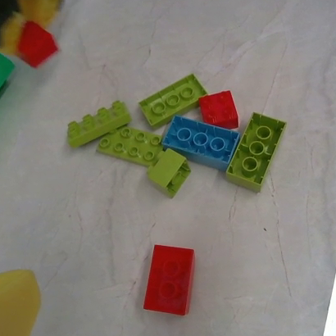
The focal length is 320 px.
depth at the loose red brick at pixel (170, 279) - 245mm
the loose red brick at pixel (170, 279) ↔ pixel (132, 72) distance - 224mm
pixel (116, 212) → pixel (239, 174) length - 116mm
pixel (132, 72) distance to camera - 357mm
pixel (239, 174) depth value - 278mm
